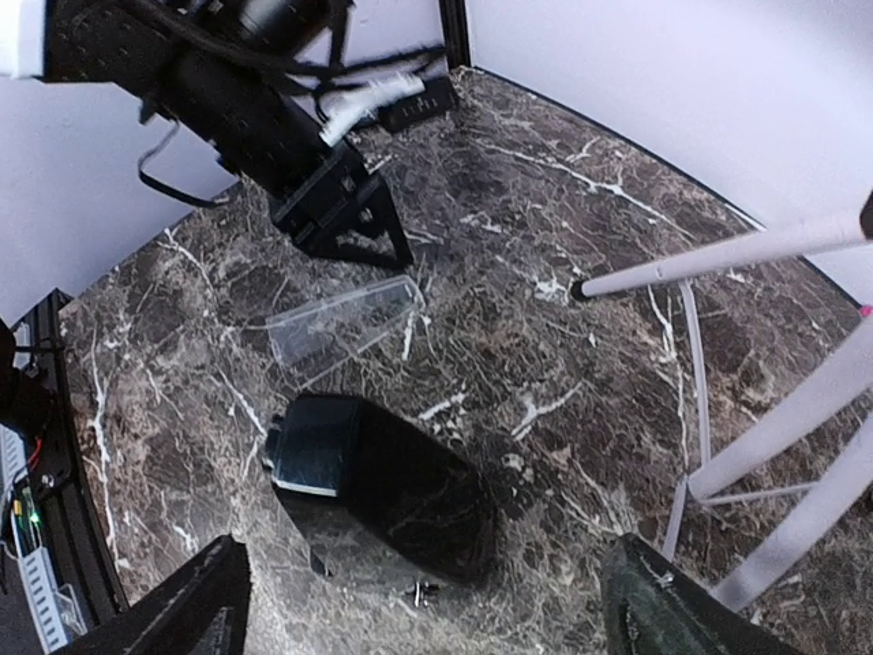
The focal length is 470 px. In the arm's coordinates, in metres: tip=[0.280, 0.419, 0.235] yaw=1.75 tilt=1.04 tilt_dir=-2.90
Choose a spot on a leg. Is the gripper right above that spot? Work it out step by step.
Leg: pixel (805, 531)
Going straight down, the gripper lands at: (465, 593)
Offset right in the image ≈ 0.111 m
Offset up in the image ≈ -0.005 m (measured in the arm's xy plane; from this camera angle, the point appears above the landing spot)
Image right, in the arm's axes = (cos(yaw), sin(yaw)) = (cos(1.75), sin(1.75)) = (-0.178, 0.984)
Image up, in the arm's axes = (-sin(yaw), cos(yaw)) = (-0.984, -0.178)
Move = offset right · image right + offset up · image up = 0.111 · (-0.178, 0.984) + (-0.005) · (-0.984, -0.178) = (-0.015, 0.110) m
Target = tip + move = (0.280, 0.419) + (-0.015, 0.110) = (0.265, 0.529) m
Length of the move = √((-0.015)² + 0.110²) = 0.111 m
Lined up (within 0.02 m)? 0.111 ≥ 0.02, so no
